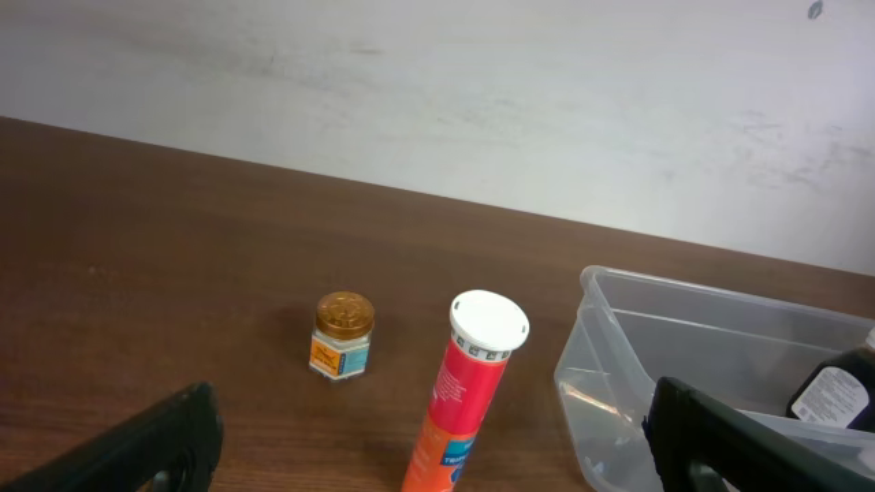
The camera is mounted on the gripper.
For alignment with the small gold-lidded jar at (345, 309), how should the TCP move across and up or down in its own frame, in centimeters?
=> Left: 6.3 centimeters, then down: 9.8 centimeters.
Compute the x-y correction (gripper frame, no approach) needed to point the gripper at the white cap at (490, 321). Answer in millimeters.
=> Right: 22 millimeters, then down: 35 millimeters.
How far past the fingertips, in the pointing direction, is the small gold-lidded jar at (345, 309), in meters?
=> ~0.180 meters.
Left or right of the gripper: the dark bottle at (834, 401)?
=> Right.
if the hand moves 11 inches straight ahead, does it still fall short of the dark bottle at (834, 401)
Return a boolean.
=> False
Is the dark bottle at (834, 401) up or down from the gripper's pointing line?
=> Down.
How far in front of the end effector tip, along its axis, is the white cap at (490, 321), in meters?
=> ~0.078 meters.
